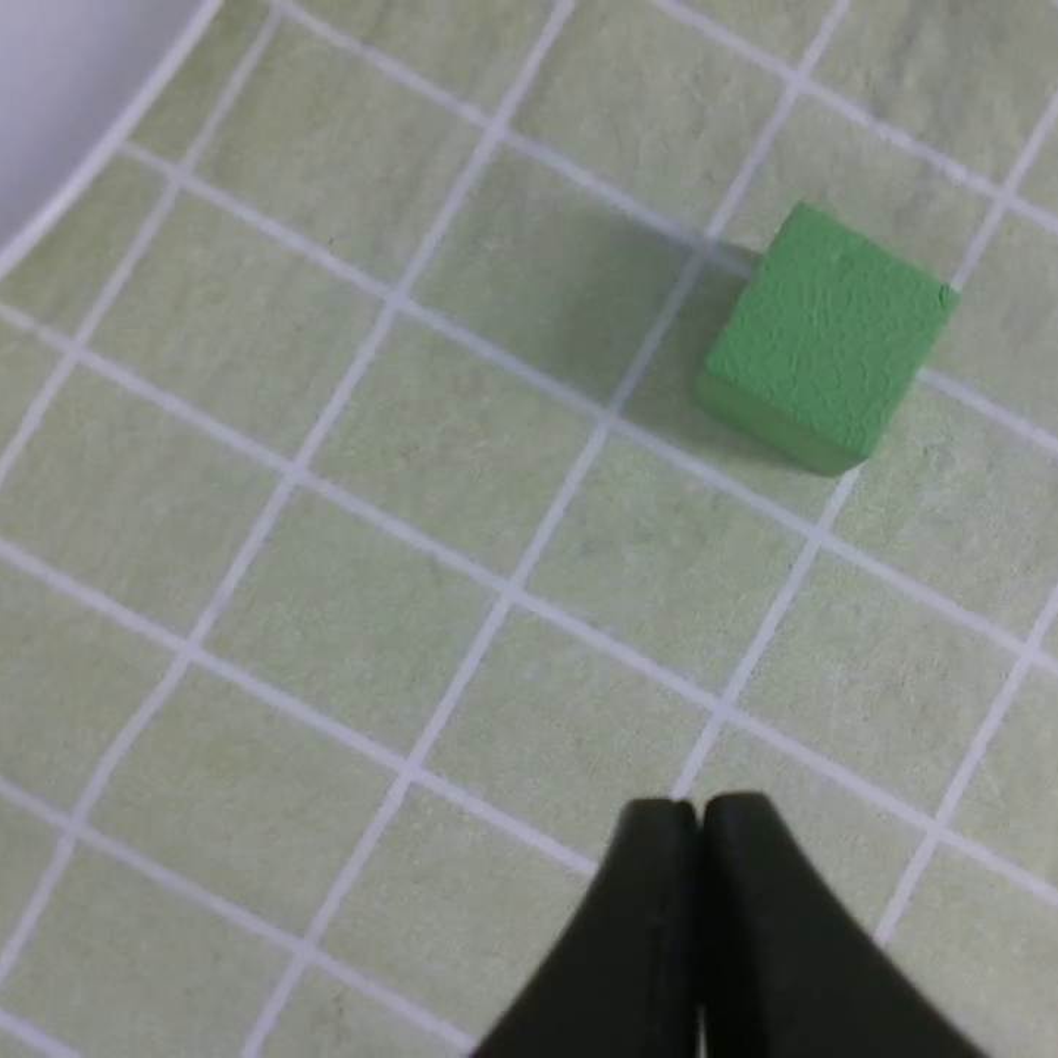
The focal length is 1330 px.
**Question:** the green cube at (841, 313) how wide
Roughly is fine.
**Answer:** Around 0.03 m across.

